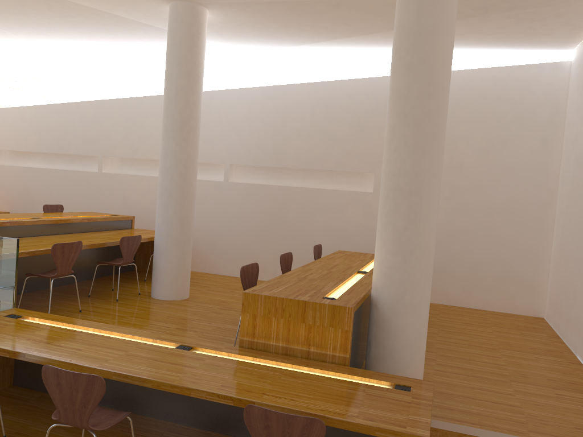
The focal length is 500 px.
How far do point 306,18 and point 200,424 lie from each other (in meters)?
4.27

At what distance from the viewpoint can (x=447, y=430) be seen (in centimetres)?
303

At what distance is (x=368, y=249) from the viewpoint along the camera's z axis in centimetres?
682

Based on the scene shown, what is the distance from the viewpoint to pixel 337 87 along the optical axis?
688cm

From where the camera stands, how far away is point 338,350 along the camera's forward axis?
3234mm

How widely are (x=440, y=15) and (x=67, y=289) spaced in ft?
15.7

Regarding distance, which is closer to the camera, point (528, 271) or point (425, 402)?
point (425, 402)

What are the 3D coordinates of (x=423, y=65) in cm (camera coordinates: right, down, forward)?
(90, -105, 344)

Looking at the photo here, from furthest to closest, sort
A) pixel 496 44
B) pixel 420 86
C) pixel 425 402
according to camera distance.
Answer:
pixel 496 44 → pixel 420 86 → pixel 425 402

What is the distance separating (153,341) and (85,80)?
6.18 meters

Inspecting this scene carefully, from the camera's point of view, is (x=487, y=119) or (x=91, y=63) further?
(x=91, y=63)

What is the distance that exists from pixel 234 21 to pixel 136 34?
5.85 feet

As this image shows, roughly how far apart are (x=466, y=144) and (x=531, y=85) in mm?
1028

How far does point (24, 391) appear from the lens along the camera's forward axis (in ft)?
12.7

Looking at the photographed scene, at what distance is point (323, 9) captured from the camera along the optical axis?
5.28m

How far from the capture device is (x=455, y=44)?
605 cm

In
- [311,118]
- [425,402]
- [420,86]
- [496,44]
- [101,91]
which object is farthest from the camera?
[101,91]

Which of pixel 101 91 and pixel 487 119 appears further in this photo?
pixel 101 91

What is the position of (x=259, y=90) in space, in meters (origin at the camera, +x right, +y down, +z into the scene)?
(-0.45, -1.83, 7.21)

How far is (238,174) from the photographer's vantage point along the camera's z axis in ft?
24.9

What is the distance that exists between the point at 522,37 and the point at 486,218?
84.7 inches

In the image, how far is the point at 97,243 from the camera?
5360 mm

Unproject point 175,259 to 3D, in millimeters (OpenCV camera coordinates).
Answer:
(-1290, 451, 5594)
